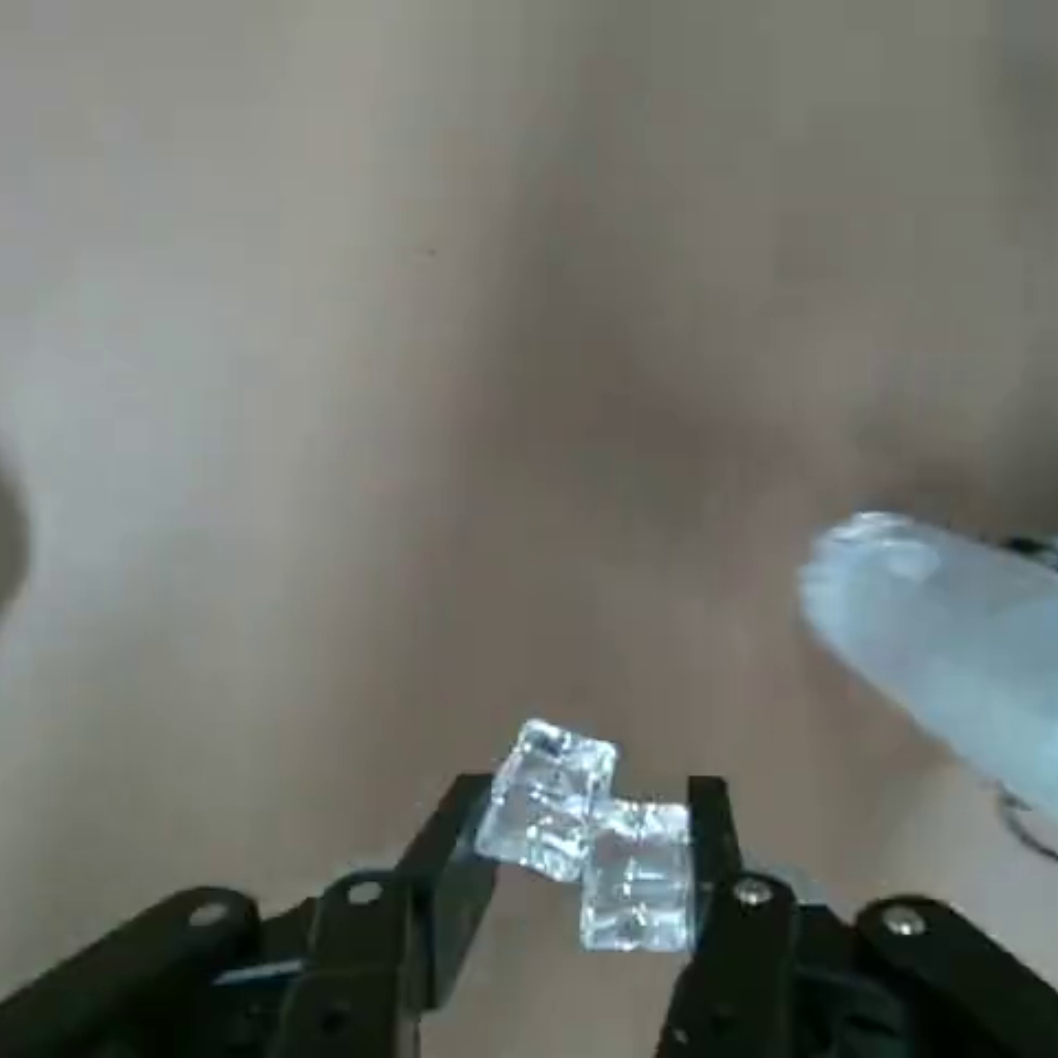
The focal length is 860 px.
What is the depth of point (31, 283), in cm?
39.3
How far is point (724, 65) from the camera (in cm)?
43.3
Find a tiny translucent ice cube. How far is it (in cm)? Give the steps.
Pixel: (556, 772)
Edge pixels: (524, 865), (568, 733)
Apparent size = sqrt((568 - 524)**2 + (865 - 733)**2) = 139 px
Physical size ~ 2.4 cm
Distance from the camera = focal length * physical size / apparent size = 860 * 2.4 / 139 = 14.8 cm
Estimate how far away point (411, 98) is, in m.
0.408
